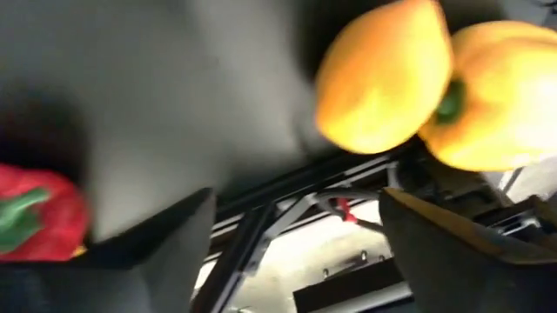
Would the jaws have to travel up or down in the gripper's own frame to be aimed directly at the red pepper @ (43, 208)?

Go down.

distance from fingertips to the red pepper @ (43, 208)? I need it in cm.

Close to 15.4cm.

